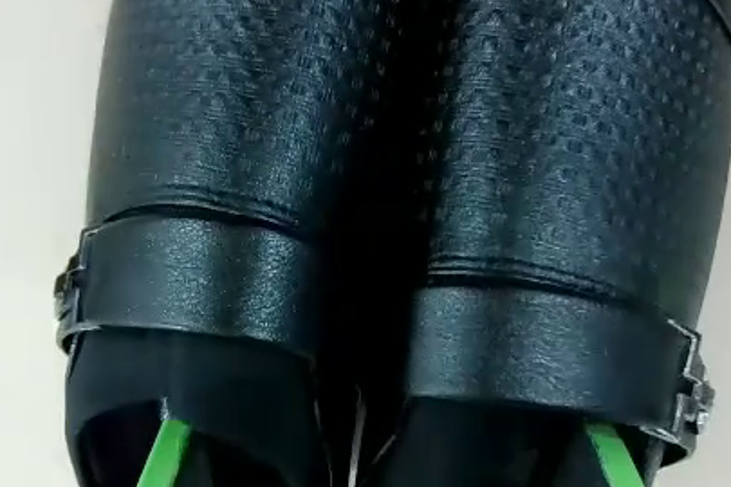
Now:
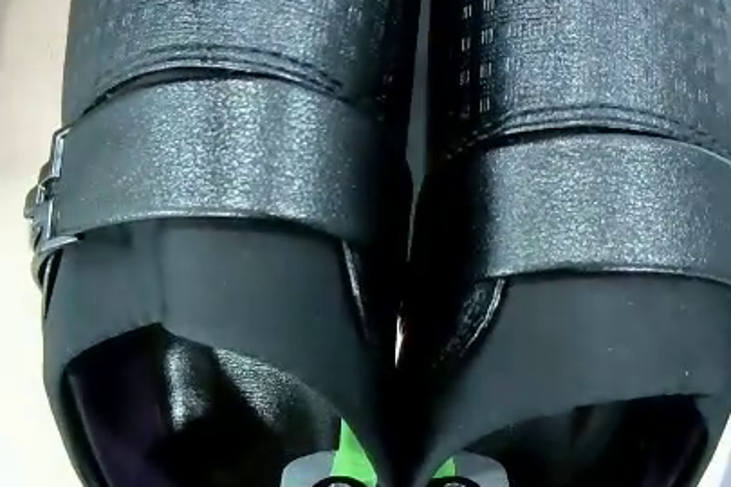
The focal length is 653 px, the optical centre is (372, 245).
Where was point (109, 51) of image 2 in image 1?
moved
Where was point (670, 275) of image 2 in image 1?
moved
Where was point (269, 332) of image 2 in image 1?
moved
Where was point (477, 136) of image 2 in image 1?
moved
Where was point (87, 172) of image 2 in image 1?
moved
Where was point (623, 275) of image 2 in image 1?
moved
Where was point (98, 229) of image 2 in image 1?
moved
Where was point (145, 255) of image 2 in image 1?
moved
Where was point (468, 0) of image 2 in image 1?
moved
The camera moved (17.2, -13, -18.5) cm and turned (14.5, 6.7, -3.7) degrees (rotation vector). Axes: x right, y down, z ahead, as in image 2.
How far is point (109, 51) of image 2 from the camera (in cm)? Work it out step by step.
Same point in image 1: it moved, so can't triangulate
Depth ≈ 11.4 cm
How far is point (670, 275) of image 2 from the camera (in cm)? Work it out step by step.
Same point in image 1: it moved, so can't triangulate
Depth ≈ 9.9 cm
